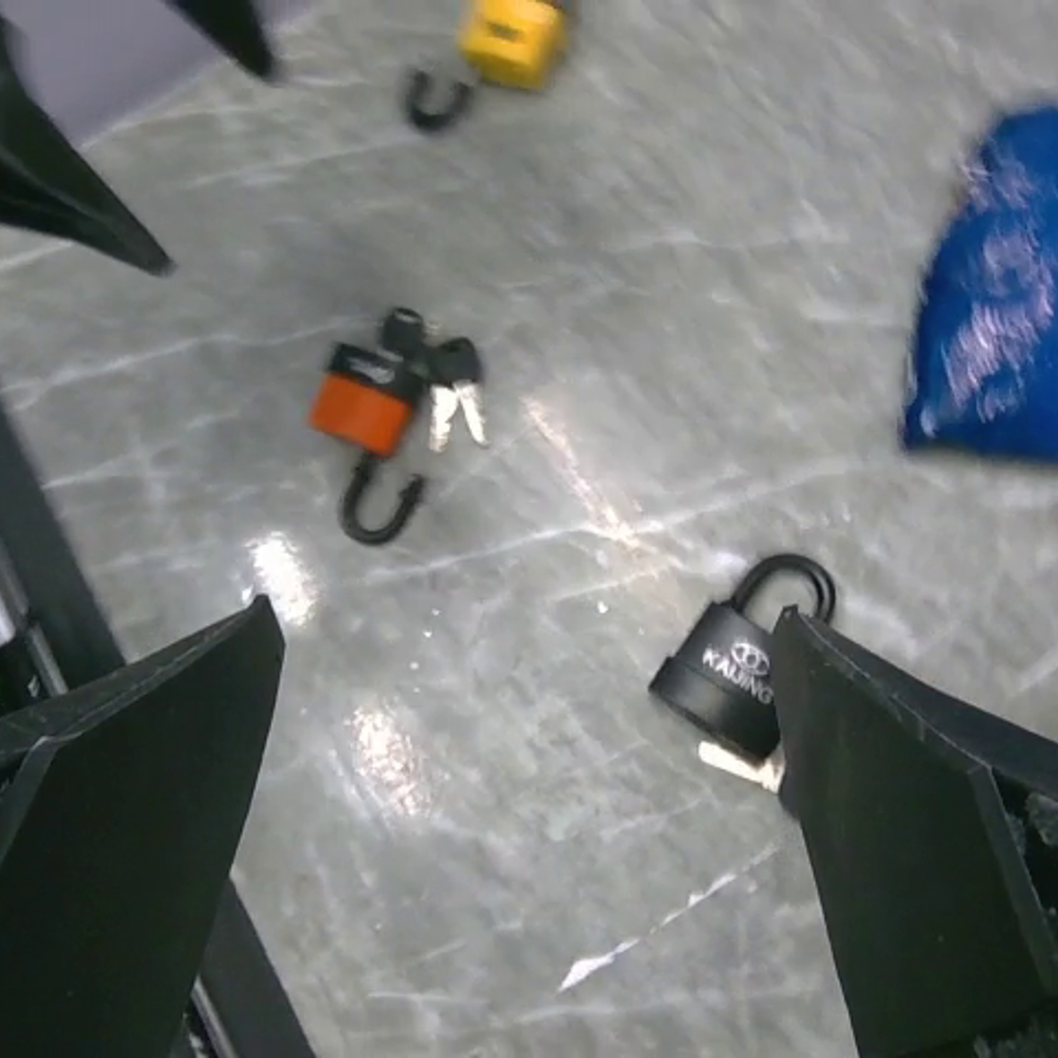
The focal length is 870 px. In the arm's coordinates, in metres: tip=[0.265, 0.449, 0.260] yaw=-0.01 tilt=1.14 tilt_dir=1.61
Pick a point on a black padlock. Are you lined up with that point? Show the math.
Black padlock: at (735, 664)
Spot straight below the gripper: (603, 710)
Gap right in the image ≈ 0.057 m
Gap up in the image ≈ 0.017 m
Image right, in the arm's axes = (cos(yaw), sin(yaw)) = (cos(-0.01), sin(-0.01)) = (1.000, -0.010)
Image up, in the arm's axes = (-sin(yaw), cos(yaw)) = (0.010, 1.000)
Move = gap right × image right + gap up × image up = 0.057 × (1.000, -0.010) + 0.017 × (0.010, 1.000) = (0.057, 0.016) m
Goal = tip + move = (0.265, 0.449) + (0.057, 0.016) = (0.322, 0.465) m
Length of the move = √(0.057² + 0.016²) = 0.059 m
Lined up (within 0.02 m)? 0.059 ≥ 0.02, so no
